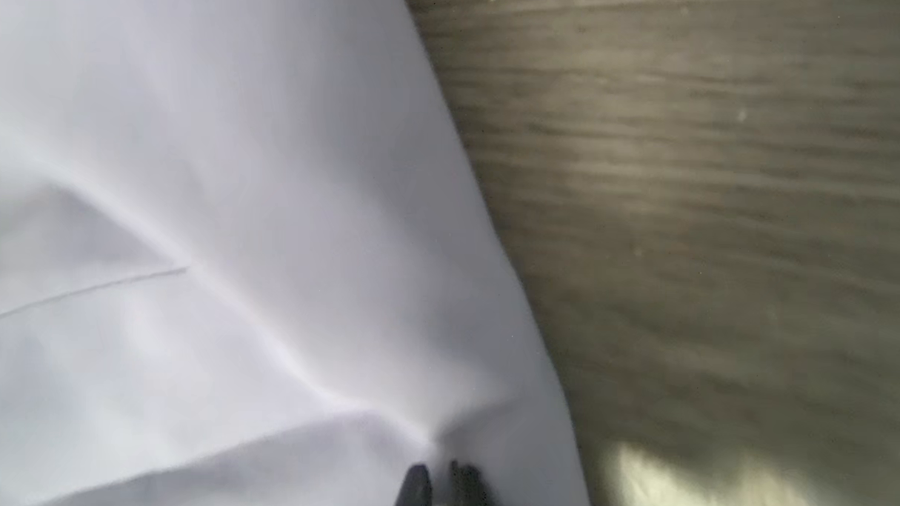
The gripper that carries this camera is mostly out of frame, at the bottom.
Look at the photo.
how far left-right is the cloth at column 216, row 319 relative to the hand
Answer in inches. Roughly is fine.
Left 2 in.
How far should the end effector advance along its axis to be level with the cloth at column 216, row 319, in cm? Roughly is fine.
2 cm.
